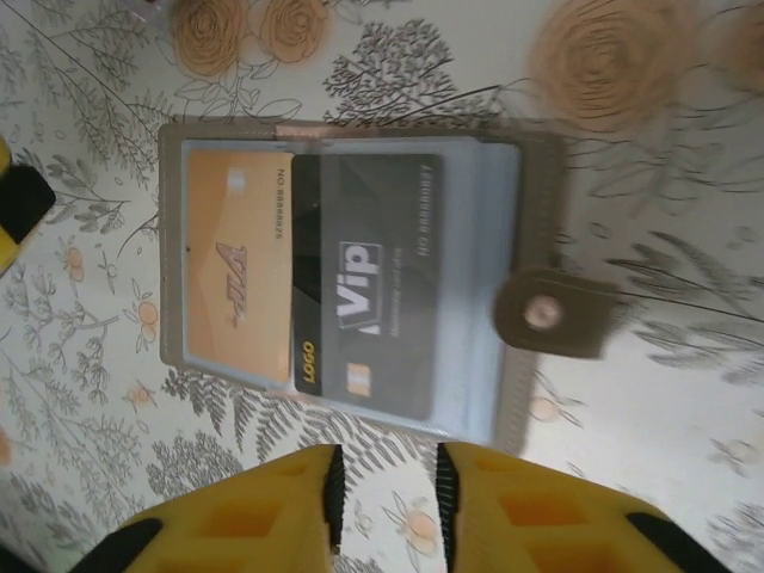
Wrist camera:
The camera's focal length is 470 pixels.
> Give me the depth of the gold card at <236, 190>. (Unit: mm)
About 177 mm.
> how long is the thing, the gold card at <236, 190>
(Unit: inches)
About 3.4 in.
